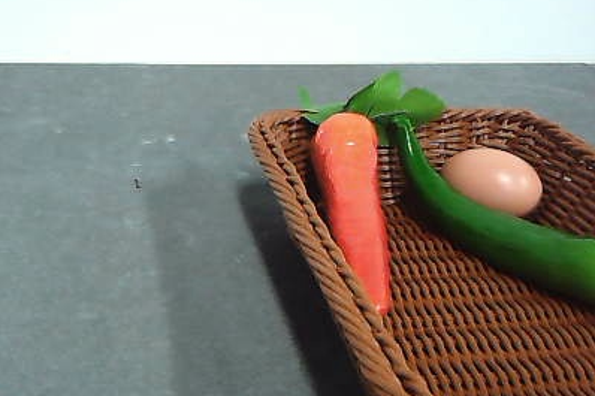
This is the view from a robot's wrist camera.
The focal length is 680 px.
Physically, the pale egg is about 57 millimeters in length.
The green pepper near x=512, y=239 and the basket near x=491, y=384 sit about 99 millimeters from each other.
The 3D distance between the red-orange carrot near x=358, y=205 and the pale egg near x=494, y=181 comes to 99 millimeters.
